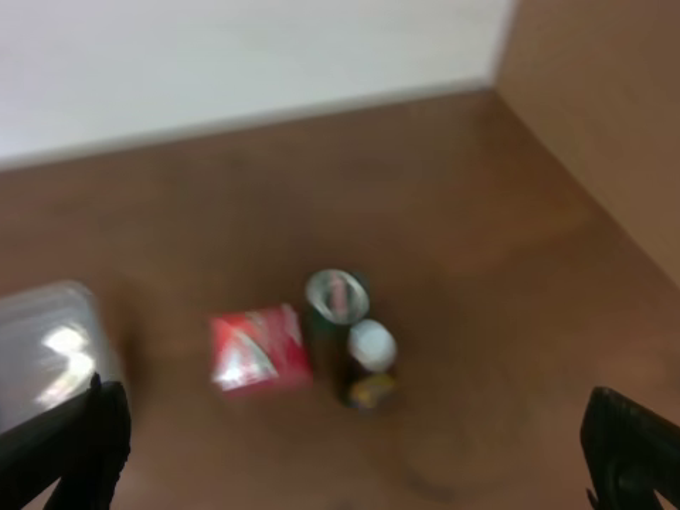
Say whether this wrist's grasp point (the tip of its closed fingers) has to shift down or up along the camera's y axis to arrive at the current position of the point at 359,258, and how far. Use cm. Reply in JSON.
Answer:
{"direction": "up", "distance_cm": 3.0}

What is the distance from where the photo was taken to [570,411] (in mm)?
444

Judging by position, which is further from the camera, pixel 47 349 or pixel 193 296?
pixel 193 296

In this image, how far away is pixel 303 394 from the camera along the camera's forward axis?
0.449 meters

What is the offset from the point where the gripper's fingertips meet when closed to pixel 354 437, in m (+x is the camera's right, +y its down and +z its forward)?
(0.011, 0.134, 0.331)

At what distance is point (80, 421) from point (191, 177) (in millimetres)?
579

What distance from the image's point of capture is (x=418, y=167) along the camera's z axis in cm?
65.0

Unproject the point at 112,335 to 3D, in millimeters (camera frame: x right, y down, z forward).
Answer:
(-235, 83, 483)

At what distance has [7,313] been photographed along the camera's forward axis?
15.14 inches

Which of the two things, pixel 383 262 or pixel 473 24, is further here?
pixel 473 24

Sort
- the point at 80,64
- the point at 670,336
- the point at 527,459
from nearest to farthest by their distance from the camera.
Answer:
the point at 527,459 → the point at 670,336 → the point at 80,64

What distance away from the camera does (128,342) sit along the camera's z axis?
47.8 cm

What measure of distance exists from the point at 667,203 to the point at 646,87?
0.138 metres

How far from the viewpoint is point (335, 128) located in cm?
69.6

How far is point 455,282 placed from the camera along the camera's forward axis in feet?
1.753

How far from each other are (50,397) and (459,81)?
2.333 ft

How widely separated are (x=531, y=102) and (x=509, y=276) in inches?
12.73

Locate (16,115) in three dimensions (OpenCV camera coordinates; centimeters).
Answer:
(-39.3, -17.0, 56.6)

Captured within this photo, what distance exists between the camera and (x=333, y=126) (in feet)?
2.290

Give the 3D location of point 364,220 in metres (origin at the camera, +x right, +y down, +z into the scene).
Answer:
(0.032, -0.044, 0.587)

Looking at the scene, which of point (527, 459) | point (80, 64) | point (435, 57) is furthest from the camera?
point (435, 57)

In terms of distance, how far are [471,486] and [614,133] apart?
1.529 ft

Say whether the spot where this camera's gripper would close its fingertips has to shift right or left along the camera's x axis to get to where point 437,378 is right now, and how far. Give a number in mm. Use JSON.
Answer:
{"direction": "right", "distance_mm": 96}

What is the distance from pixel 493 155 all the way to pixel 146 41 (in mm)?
486

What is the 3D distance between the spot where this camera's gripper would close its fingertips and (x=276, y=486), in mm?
352

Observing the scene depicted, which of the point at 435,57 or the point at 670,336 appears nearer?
the point at 670,336

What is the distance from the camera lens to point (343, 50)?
645mm
